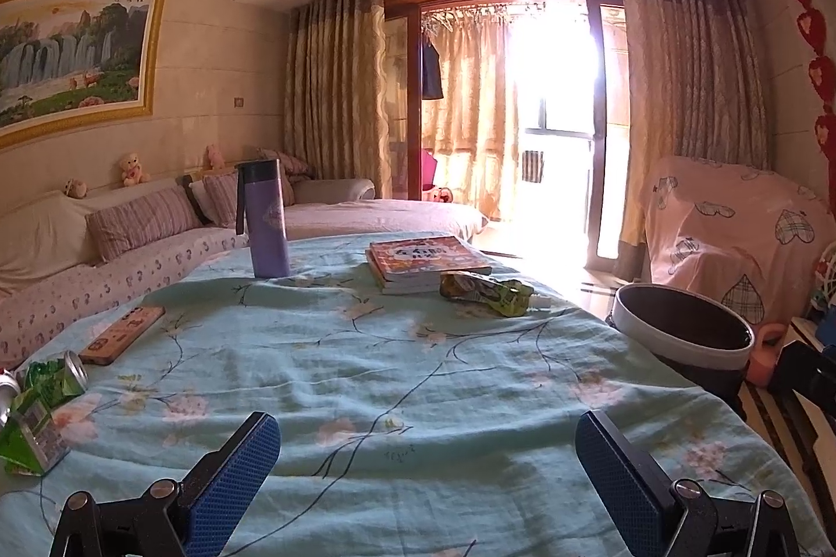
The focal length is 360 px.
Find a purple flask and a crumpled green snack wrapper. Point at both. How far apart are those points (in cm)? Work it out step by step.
Purple flask: pixel (266, 218), depth ≈ 49.8 cm
Crumpled green snack wrapper: pixel (488, 291), depth ≈ 45.3 cm
Difference across the image ≈ 34.3 cm
Depth difference = 49.8 - 45.3 = 4.5 cm
Distance = √(difference across the image² + depth difference²) = √(34.3² + 4.5²) = 34.6 cm
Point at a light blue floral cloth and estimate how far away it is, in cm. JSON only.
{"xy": [419, 429], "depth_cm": 25.0}
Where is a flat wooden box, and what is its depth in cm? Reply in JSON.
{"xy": [125, 333], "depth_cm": 36.7}
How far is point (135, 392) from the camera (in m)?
0.266
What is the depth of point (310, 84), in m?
2.428
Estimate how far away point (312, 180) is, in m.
2.748
